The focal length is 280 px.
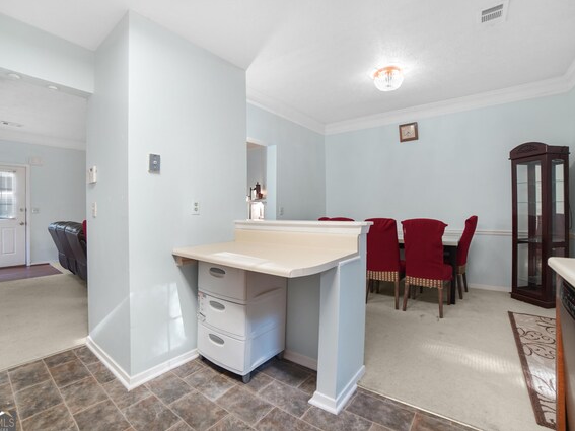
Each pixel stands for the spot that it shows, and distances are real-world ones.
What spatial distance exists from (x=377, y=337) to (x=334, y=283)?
3.98ft

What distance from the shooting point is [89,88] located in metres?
2.06

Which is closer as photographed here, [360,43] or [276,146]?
[360,43]

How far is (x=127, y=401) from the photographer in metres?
1.53

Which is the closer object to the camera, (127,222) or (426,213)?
(127,222)

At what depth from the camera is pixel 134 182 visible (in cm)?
172

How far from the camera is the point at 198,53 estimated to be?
2.13m

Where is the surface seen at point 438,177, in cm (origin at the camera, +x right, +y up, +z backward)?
(212, 53, -407)

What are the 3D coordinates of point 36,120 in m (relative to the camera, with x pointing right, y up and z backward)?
(-3.89, 1.47, -4.20)

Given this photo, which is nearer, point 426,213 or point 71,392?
point 71,392

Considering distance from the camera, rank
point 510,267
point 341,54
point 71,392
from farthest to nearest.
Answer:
point 510,267 > point 341,54 > point 71,392

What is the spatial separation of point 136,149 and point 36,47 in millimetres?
1018

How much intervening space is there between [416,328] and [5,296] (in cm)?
457

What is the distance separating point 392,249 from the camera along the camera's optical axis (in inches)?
119

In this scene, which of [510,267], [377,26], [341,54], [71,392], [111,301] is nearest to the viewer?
[71,392]

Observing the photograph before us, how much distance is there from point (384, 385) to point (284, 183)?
2.92 m

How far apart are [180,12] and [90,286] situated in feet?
6.86

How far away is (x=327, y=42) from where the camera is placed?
2431mm

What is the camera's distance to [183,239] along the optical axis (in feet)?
6.60

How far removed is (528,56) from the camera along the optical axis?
2.83 metres

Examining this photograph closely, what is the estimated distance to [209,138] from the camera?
219 cm

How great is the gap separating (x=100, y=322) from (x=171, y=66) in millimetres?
1916

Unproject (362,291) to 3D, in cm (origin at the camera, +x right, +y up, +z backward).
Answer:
(46, -47, -178)
